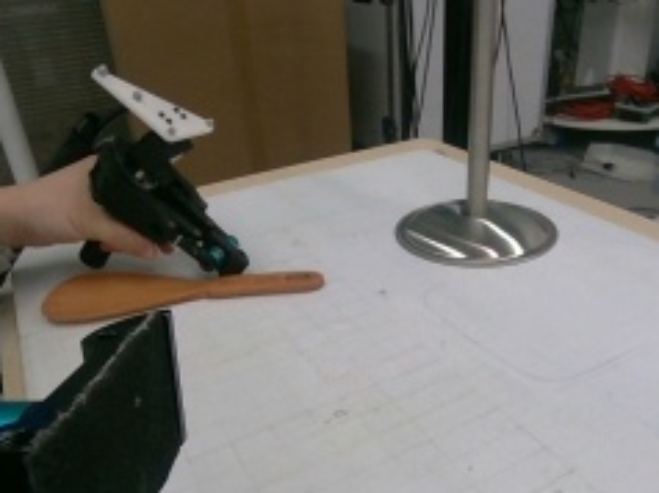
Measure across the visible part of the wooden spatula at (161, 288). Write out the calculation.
Actual size ≈ 22.1 cm
Edges: (44, 301), (317, 271)
Apparent size = sqrt((317 - 44)^2 + (301 - 271)^2) = 275 px
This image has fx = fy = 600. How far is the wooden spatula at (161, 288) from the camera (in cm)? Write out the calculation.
Depth = focal length * actual size / apparent size = 600 * 22.1 / 275 = 48.2 cm
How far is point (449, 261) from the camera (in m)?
0.507
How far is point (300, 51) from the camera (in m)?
1.988
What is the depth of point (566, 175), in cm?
273.2
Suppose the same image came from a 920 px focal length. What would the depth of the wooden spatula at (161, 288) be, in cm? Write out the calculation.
Depth = focal length * actual size / apparent size = 920 * 22.1 / 275 = 73.9 cm
